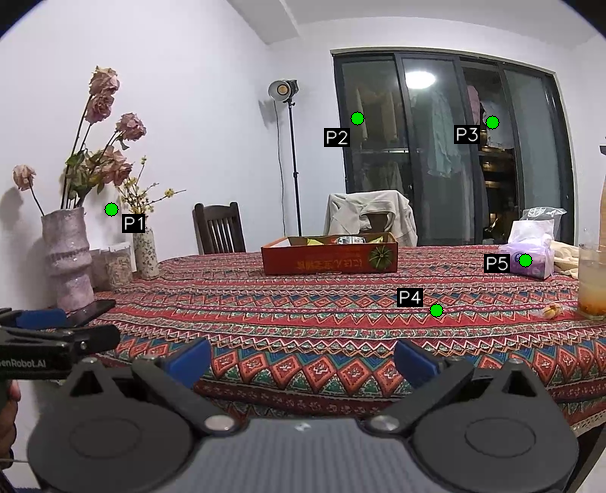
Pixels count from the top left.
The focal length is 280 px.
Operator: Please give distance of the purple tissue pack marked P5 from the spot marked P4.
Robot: 0.32 metres
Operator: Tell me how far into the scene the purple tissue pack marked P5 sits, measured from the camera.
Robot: 0.48 metres
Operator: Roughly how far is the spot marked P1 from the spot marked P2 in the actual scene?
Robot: 2.12 metres
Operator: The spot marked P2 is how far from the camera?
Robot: 2.16 metres
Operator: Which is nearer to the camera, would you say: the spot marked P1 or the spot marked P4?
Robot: the spot marked P4
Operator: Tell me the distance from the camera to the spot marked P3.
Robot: 2.28 metres
